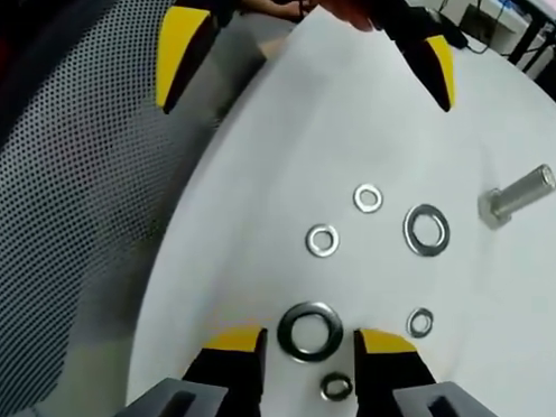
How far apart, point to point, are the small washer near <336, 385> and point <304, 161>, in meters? 0.141 m
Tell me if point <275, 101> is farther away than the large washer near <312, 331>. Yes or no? yes
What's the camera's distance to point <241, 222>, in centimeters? 14.3 cm
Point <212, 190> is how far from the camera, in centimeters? 15.3 cm
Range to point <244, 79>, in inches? 7.8 in
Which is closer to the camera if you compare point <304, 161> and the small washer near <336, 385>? the small washer near <336, 385>
